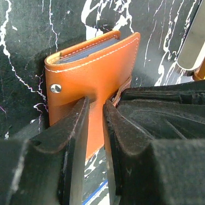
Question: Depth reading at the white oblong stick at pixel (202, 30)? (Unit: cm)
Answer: 28.7

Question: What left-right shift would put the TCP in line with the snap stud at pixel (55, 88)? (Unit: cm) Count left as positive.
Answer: 2.2

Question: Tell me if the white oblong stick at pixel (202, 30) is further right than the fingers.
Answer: Yes.

